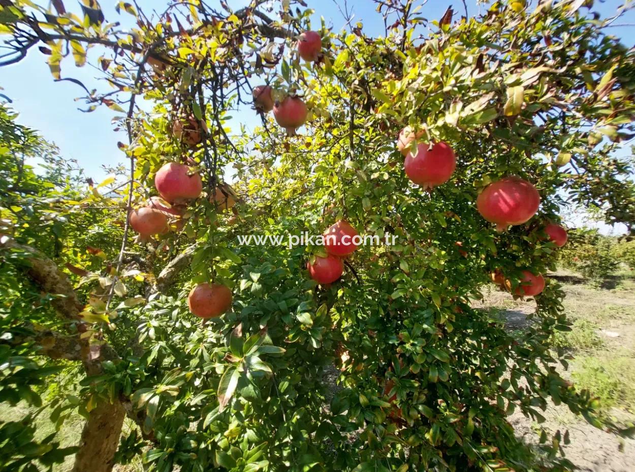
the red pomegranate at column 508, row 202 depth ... 19 inches
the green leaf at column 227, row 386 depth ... 17 inches
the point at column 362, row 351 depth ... 23 inches
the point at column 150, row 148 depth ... 21 inches
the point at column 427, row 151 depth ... 19 inches
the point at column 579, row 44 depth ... 18 inches
